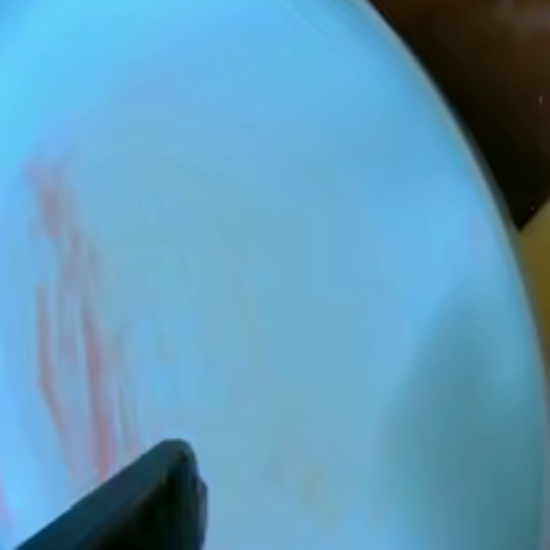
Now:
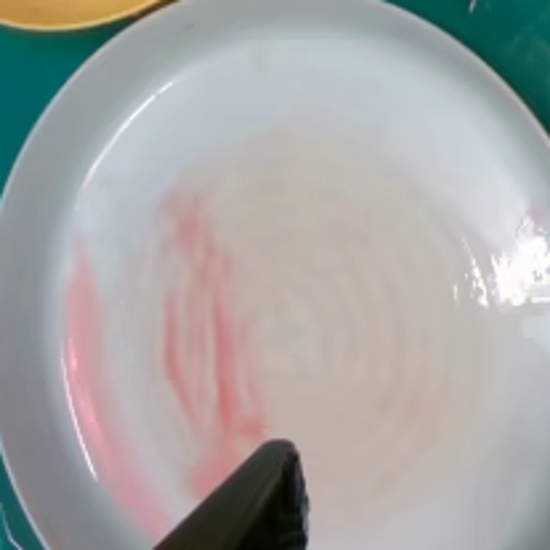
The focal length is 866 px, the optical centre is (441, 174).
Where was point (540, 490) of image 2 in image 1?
out of view
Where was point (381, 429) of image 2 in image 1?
out of view
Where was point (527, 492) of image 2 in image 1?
out of view
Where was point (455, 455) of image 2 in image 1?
out of view
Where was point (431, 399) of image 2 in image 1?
out of view
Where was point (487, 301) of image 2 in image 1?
out of view
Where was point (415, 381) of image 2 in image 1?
out of view
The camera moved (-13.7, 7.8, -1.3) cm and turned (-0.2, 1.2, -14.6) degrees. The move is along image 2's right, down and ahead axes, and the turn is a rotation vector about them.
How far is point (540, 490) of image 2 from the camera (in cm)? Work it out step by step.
In image 1: out of view, so can't triangulate
Estimated depth ≈ 21.3 cm
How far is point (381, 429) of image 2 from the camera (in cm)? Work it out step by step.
In image 1: out of view, so can't triangulate
Estimated depth ≈ 22.9 cm
